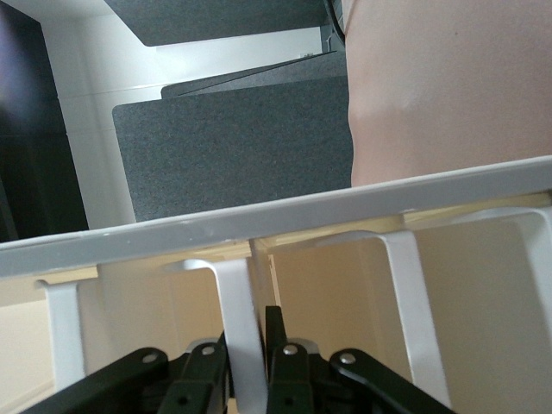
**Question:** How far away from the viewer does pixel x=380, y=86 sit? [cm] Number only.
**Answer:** 37.4

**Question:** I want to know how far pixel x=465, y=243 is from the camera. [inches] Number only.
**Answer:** 7.5

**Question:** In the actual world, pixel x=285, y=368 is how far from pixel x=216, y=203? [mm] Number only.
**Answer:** 2612

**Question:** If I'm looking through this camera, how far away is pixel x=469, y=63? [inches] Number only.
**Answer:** 8.5

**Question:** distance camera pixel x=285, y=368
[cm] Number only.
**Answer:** 10.7

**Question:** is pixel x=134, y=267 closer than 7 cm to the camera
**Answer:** no

